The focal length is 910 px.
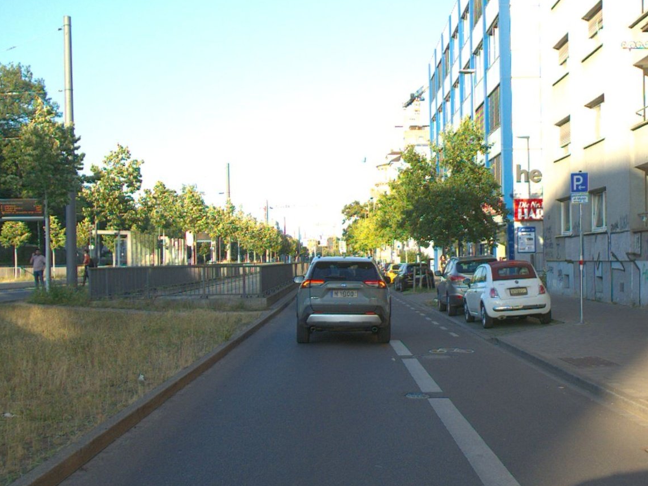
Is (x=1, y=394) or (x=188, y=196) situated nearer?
(x=1, y=394)

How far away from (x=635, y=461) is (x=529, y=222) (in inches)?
1484

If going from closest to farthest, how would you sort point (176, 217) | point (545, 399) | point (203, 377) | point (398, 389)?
point (545, 399) → point (398, 389) → point (203, 377) → point (176, 217)

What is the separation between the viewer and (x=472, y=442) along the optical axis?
7786mm

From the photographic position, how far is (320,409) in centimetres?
986

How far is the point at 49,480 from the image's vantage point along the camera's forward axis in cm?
632

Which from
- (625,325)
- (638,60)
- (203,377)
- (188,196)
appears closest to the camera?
(203,377)

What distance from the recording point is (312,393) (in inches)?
431

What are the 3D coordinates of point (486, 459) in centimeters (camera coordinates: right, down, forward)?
(127, 162, 703)

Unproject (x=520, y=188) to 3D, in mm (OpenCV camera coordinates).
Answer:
(9478, -2533, 43628)

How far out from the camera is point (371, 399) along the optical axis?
34.1 ft

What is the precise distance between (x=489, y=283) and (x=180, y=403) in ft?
40.3

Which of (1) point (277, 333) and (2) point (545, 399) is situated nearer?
(2) point (545, 399)

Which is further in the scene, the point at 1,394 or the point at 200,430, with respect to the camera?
the point at 1,394

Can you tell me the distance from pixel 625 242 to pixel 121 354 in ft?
54.8

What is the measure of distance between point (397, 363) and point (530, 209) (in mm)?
30901

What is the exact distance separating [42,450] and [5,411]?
2.29 meters

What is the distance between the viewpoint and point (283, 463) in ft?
23.2

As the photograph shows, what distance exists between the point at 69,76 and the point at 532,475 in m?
30.2

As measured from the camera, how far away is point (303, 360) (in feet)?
47.7

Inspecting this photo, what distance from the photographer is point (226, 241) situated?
80.1 metres

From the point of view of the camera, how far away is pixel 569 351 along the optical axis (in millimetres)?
14231

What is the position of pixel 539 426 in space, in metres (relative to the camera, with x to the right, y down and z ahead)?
(2.03, 1.65, 8.42)
